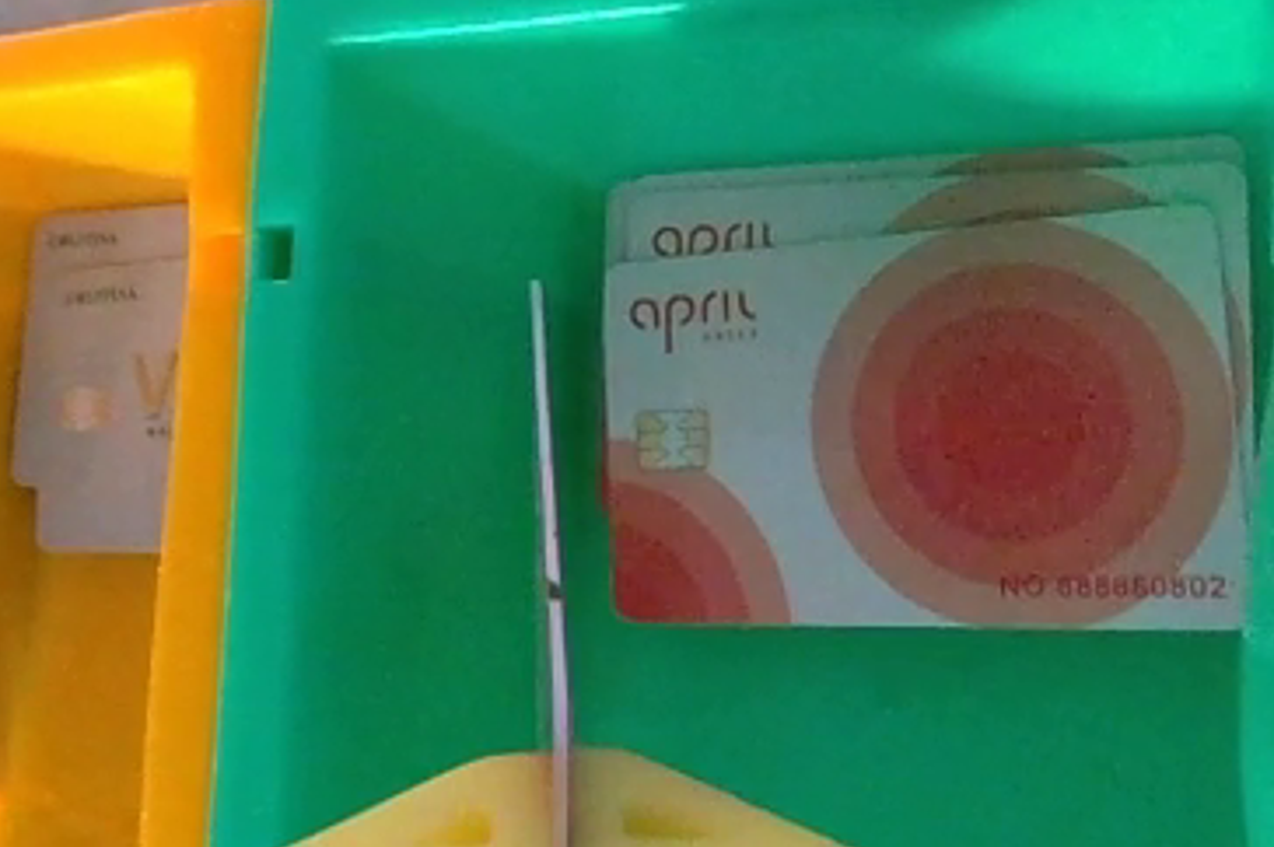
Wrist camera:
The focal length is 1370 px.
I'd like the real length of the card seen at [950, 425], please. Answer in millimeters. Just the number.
85
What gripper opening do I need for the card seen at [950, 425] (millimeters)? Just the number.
53
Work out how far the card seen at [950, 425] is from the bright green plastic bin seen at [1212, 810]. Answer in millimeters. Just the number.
58
